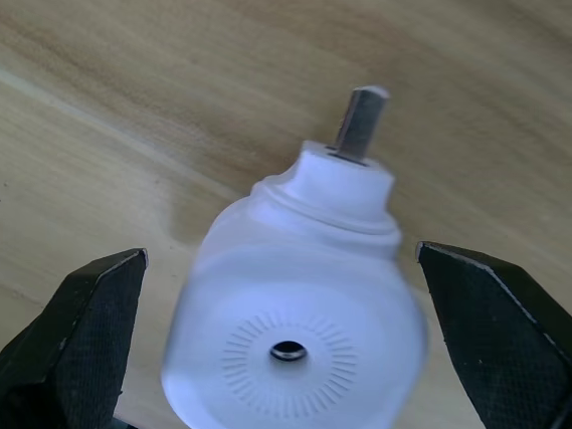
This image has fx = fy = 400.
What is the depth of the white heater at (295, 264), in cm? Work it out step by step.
Physical span ≈ 4.7 cm
Edge pixels: (205, 237), (414, 300)
Span in pixels = √((414 - 205)² + (300 - 237)²) = 218 px
Depth = focal length × physical span / span in pixels = 400 × 4.7 / 218 = 8.6 cm
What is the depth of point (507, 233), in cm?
11.2
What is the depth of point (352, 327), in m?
0.08
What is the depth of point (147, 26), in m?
0.10
